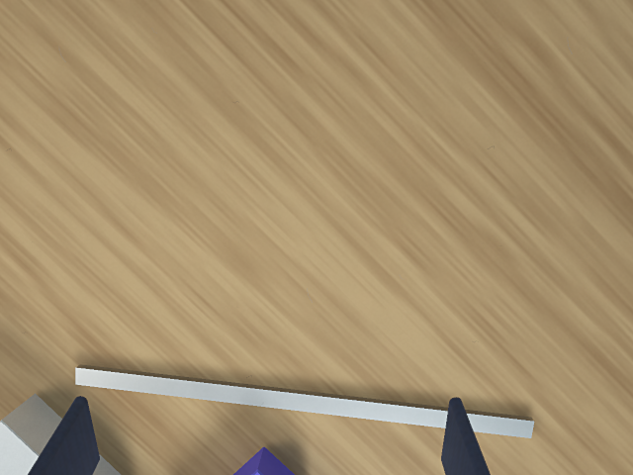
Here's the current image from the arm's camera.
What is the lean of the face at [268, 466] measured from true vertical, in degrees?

0 deg.

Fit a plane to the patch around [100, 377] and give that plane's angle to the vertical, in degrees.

90 deg.

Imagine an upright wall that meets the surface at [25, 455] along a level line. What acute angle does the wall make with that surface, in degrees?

90 deg.

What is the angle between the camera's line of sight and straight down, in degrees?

11 deg.

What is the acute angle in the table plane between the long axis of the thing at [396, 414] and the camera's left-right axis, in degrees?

5 deg.

